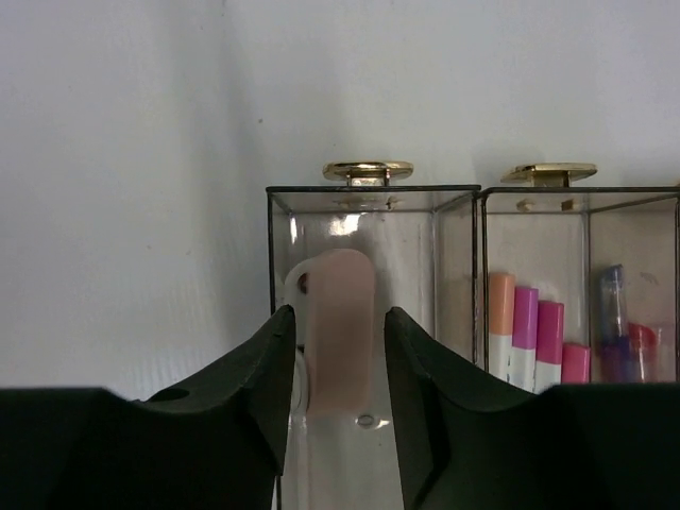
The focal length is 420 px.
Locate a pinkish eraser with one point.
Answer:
[342,329]

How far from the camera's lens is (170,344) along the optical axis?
0.212m

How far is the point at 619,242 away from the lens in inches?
8.50

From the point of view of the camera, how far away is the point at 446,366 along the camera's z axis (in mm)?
93

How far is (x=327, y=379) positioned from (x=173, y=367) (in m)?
0.096

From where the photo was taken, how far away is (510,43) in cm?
21.7

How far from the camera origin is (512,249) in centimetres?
21.7

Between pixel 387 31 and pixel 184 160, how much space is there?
0.124 m

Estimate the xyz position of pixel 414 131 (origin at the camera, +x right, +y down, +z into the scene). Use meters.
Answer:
(0.035, -0.067, 0.216)

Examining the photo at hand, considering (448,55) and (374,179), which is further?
(448,55)

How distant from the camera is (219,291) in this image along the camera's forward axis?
21.3 centimetres

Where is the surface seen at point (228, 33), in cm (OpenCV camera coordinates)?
(-6.1, -11.6, 21.2)

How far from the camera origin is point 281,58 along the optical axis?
213 mm

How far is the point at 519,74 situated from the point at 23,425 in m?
0.244

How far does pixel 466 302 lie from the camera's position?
216 mm

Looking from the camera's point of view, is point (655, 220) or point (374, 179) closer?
point (374, 179)

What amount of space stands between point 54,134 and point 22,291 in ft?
0.266
